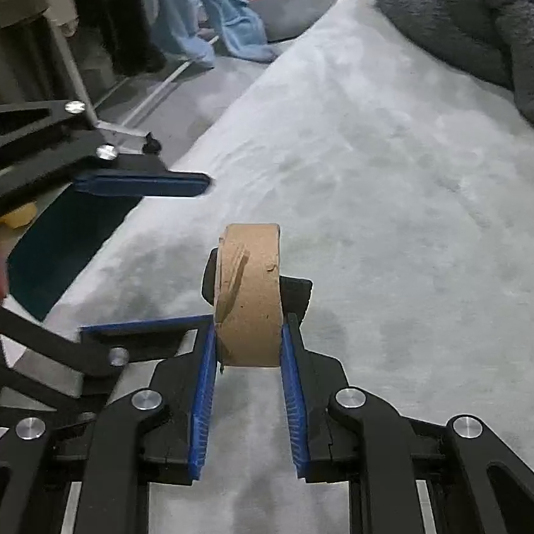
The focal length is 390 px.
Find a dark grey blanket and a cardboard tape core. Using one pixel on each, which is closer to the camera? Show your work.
Dark grey blanket: at (506, 22), depth: about 27.1 cm
Cardboard tape core: at (247, 281), depth: about 11.3 cm
Depths: 11.3 < 27.1
Closer: cardboard tape core
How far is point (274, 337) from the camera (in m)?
0.112
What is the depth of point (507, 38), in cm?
28.4
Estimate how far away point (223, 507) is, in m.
0.141
